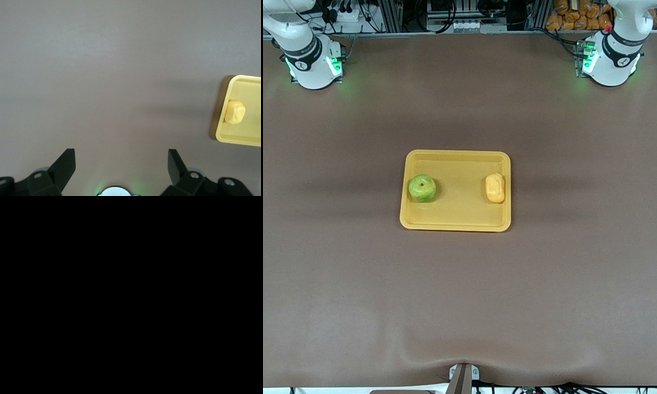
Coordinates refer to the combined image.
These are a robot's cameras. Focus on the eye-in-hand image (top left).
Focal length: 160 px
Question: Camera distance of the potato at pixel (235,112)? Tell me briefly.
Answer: 573 millimetres.

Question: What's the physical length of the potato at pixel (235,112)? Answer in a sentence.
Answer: I make the potato at pixel (235,112) about 92 millimetres.

